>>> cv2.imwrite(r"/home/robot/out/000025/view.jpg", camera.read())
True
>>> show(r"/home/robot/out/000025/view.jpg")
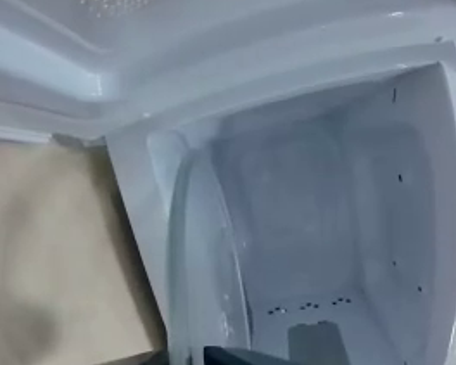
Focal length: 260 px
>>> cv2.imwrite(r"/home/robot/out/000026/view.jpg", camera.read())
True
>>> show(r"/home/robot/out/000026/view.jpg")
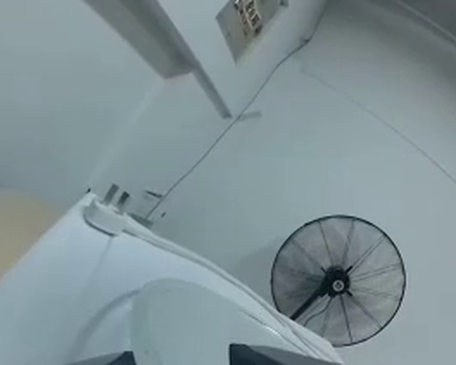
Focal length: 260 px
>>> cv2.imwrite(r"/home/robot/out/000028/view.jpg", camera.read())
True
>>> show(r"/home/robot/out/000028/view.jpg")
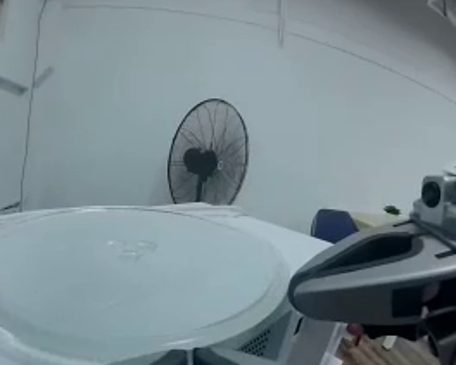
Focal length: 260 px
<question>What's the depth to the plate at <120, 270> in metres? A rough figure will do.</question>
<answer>I'd say 0.16 meters.</answer>
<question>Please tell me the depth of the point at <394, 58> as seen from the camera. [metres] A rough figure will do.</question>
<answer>The point at <394, 58> sits about 2.31 meters away.</answer>
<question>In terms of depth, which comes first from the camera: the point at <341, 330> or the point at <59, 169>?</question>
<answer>The point at <341, 330> is closer.</answer>
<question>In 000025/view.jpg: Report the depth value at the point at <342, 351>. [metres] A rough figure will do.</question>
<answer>Maybe 0.27 meters.</answer>
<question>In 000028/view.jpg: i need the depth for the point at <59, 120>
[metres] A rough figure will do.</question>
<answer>The camera is 1.58 meters from the point at <59, 120>.</answer>
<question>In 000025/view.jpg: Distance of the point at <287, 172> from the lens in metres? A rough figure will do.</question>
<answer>It's about 0.41 meters away.</answer>
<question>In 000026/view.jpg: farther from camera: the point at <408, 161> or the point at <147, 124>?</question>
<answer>Looks like the point at <408, 161>.</answer>
